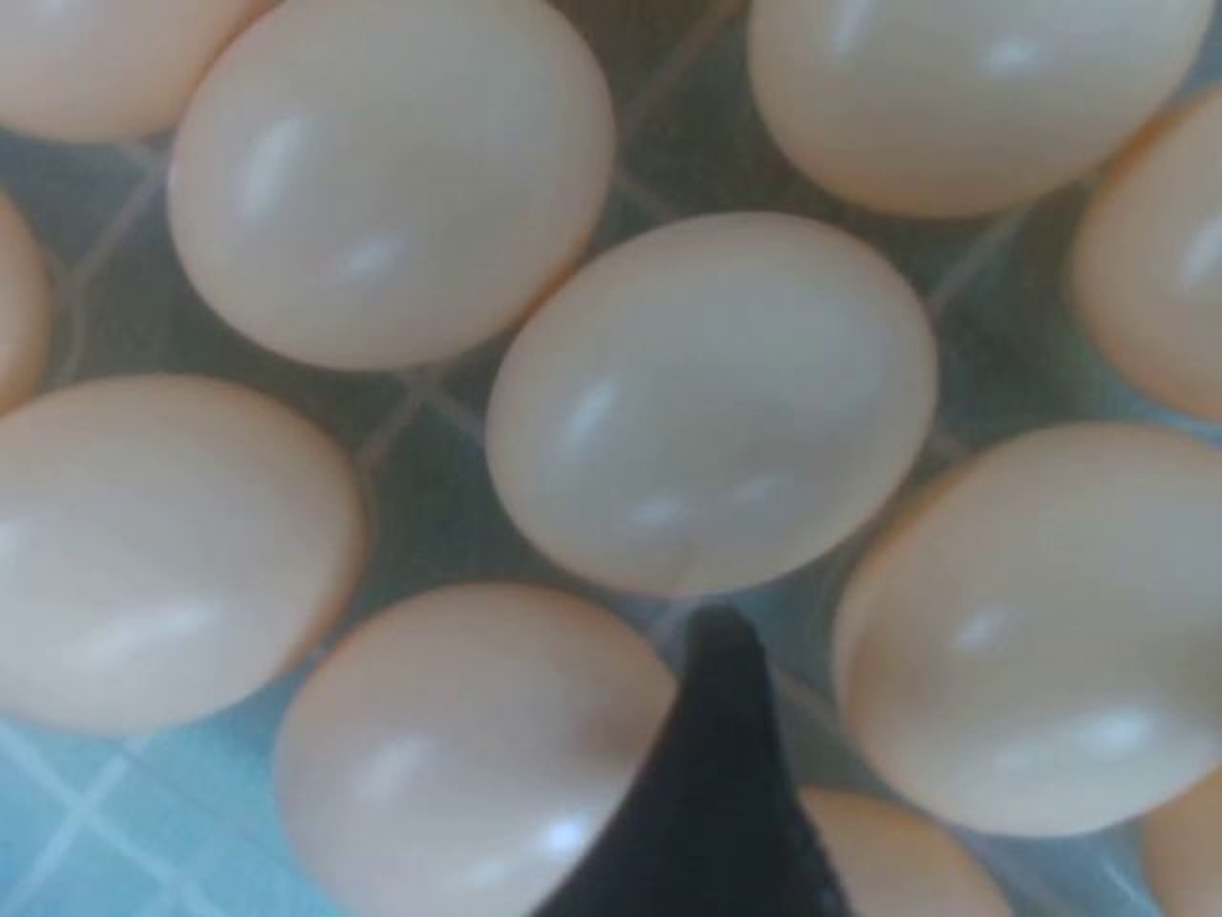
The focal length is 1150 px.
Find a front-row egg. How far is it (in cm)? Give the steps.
Pixel: (1028, 631)
Endpoints: (1027, 434), (1027, 835)
Apparent size = 835 - 434 = 401 px
True size ≈ 4.5 cm
Distance from the camera = focal length × true size / apparent size = 1150 × 4.5 / 401 = 12.9 cm
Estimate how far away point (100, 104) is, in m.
0.139
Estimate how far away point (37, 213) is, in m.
0.170
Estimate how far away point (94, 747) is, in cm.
17.3
